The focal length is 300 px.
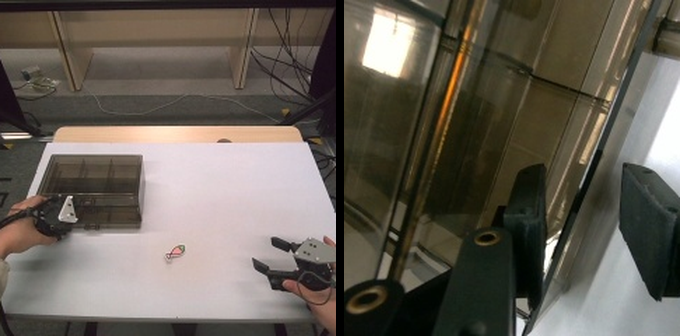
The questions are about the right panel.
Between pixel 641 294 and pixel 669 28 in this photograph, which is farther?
pixel 641 294

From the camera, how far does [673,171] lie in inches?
4.13

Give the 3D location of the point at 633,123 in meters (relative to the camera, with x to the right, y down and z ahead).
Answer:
(0.040, -0.014, 0.095)

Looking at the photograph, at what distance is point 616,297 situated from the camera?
0.12 m

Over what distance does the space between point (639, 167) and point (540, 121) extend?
38 mm

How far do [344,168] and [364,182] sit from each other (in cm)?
1.2

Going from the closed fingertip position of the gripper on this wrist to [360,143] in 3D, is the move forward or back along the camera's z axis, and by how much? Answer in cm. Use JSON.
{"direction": "forward", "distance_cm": 3.2}

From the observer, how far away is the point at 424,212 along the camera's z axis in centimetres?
13.4

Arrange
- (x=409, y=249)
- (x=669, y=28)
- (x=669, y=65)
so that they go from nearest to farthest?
(x=669, y=28) < (x=669, y=65) < (x=409, y=249)

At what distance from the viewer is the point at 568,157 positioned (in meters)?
0.10

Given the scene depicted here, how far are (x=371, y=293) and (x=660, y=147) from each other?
9.6 cm

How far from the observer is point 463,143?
12.2cm

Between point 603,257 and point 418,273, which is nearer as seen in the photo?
point 603,257

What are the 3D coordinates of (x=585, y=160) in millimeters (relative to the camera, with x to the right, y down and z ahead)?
(25, -3, 99)

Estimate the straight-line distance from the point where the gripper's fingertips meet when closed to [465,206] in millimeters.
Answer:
50

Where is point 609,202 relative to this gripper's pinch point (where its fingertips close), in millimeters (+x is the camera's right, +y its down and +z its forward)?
(4, 4, -15)

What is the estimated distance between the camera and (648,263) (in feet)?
0.23

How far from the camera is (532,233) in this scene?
0.07 metres

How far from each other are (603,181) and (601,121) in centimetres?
2.0

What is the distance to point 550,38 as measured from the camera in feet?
0.33

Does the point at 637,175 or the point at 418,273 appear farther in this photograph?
the point at 418,273

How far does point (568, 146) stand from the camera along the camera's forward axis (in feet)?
0.34

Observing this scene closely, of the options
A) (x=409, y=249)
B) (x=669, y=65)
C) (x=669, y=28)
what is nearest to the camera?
(x=669, y=28)

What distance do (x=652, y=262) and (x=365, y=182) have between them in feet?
0.41

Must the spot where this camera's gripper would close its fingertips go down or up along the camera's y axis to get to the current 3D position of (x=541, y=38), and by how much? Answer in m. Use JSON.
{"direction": "up", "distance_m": 0.051}

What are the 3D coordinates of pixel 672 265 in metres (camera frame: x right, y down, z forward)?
(0.037, 0.023, 0.065)
